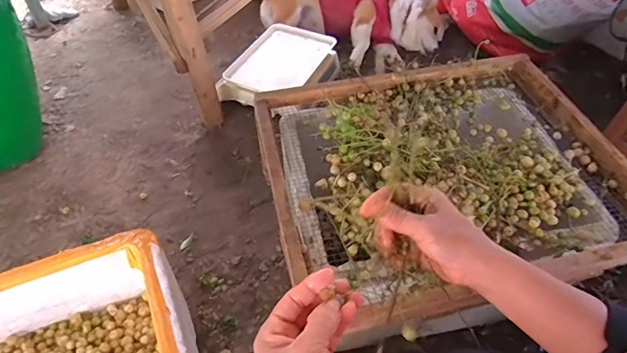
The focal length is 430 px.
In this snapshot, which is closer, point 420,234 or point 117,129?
point 420,234

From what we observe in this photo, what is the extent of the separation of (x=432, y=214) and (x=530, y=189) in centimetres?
37.3

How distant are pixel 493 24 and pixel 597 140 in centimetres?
72.6

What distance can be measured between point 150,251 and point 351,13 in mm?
1073

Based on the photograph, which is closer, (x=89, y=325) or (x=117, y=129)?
(x=89, y=325)

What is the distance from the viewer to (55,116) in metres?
1.206

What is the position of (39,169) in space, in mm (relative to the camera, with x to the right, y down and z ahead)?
(-703, -19, 1095)

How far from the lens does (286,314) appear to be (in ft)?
1.131

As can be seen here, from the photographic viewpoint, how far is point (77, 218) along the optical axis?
1.005 m

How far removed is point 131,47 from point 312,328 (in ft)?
4.453

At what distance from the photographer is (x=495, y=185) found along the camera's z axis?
670 millimetres

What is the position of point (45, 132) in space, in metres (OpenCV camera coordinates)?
(-0.735, -0.121, 1.166)

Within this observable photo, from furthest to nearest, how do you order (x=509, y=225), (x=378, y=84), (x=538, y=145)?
(x=378, y=84), (x=538, y=145), (x=509, y=225)

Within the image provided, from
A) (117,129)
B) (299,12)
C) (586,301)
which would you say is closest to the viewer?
(586,301)

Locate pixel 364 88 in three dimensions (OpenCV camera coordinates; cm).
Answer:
(10.0, -17.3, 82.5)

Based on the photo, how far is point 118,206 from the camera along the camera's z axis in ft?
3.371

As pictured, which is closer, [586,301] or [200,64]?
[586,301]

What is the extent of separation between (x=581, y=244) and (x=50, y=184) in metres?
1.141

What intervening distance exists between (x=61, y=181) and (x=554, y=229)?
3.559 ft

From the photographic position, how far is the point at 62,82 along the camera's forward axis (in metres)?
1.304

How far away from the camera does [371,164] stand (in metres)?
0.682

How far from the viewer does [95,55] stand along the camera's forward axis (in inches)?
54.37

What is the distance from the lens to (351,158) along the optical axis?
697 millimetres
